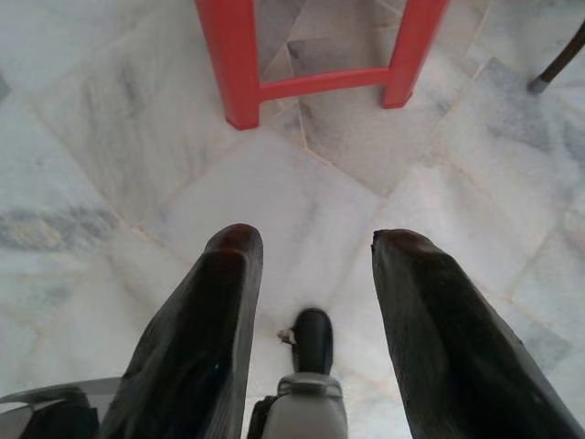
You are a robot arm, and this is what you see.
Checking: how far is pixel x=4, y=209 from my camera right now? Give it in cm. 68.0
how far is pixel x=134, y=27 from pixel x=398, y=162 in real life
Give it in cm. 56.0
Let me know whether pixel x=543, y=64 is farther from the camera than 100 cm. No
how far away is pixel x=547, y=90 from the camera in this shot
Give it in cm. 67.5
